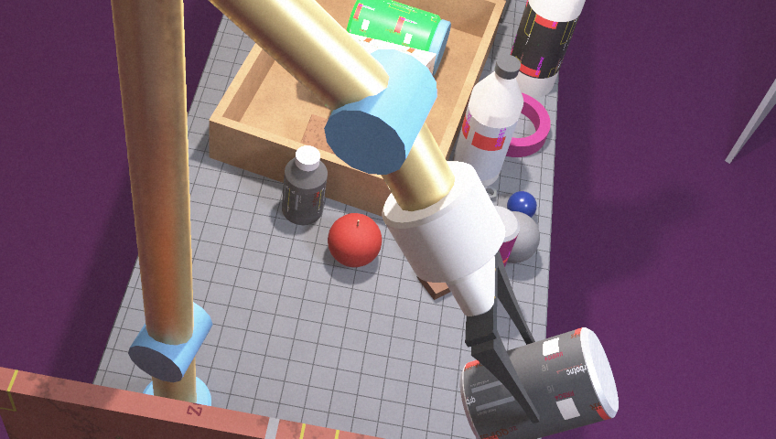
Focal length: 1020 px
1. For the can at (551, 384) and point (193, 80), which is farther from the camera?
point (193, 80)
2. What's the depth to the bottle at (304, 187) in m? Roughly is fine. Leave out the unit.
1.3
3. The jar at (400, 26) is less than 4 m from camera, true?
Yes.
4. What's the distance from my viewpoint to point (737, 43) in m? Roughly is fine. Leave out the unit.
2.8
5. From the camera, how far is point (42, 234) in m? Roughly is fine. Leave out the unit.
2.1
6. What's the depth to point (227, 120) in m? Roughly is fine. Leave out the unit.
1.3
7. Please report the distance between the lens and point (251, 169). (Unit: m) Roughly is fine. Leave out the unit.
1.4
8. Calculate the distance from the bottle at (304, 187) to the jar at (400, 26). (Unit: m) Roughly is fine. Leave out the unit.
0.3
